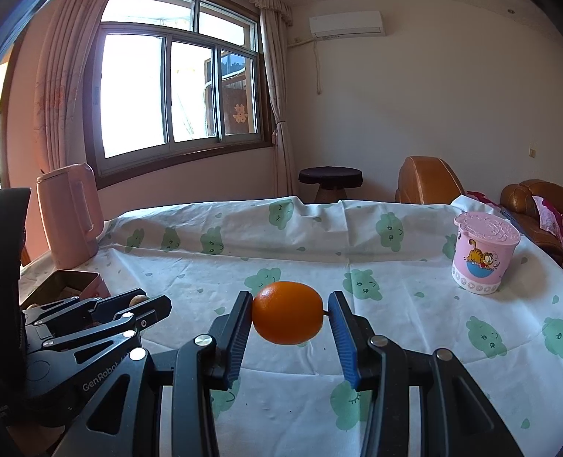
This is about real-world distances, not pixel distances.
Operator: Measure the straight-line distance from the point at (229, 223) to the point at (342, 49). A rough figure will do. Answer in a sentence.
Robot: distance from the point at (229, 223) to the point at (342, 49) is roughly 254 cm
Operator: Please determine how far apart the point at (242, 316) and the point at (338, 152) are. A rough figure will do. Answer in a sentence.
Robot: The actual distance between the point at (242, 316) and the point at (338, 152) is close to 248 cm.
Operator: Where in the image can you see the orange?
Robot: (288, 313)
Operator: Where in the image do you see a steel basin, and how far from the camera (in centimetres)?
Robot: There isn't a steel basin in this view.
